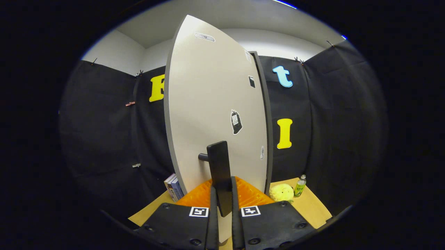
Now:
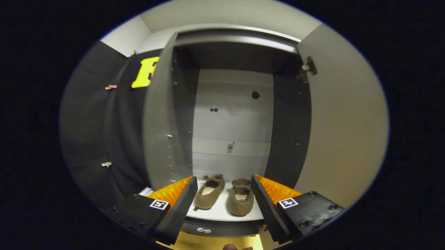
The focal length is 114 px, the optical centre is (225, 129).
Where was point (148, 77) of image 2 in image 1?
[161, 92]
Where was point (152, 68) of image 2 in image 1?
[162, 84]
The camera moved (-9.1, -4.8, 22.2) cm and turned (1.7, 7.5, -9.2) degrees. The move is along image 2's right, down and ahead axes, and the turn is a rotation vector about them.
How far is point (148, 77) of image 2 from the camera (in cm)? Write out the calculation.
Same point in image 1: (161, 92)
Lens distortion: too large to triangulate
Depth ~ 53.8 cm
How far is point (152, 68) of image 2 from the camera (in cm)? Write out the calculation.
Same point in image 1: (162, 84)
Lens distortion: too large to triangulate
Depth ~ 53.2 cm
